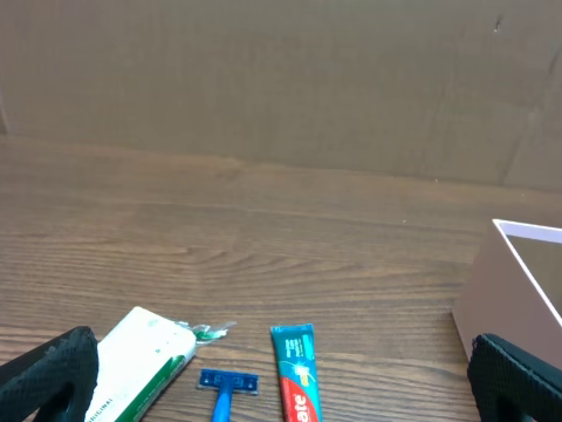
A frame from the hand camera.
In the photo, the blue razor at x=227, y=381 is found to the left of the gripper.
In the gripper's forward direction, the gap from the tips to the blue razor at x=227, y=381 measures 11.1 centimetres.
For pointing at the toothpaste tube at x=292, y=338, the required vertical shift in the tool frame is down.
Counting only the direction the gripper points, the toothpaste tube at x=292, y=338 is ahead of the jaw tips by 15.4 centimetres.
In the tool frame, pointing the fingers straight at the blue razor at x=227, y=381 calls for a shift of 4.0 centimetres to the left and 14.6 centimetres down.
